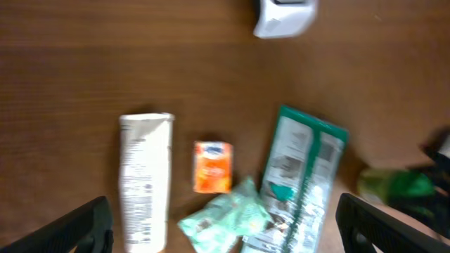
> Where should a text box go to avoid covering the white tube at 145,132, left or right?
Right
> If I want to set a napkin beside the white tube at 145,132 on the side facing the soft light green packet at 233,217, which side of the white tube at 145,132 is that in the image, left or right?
Right
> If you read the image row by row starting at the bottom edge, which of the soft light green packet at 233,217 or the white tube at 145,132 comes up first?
The soft light green packet
